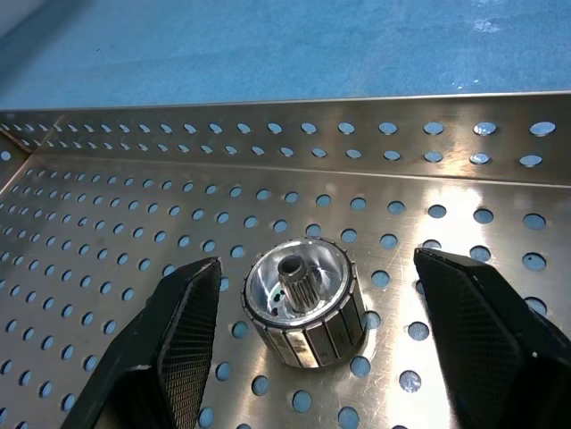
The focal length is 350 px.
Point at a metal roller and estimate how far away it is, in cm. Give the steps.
Location: (302, 301)
Endpoints: (278, 245), (335, 360)
Size in pixels = sqrt((335 - 278)^2 + (360 - 245)^2) = 128 px
True size: about 4.0 cm
Distance = focal length * true size / size in pixels = 350 * 4.0 / 128 = 10.9 cm
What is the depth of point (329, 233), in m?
0.15
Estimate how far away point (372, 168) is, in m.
0.15
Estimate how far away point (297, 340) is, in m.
0.10
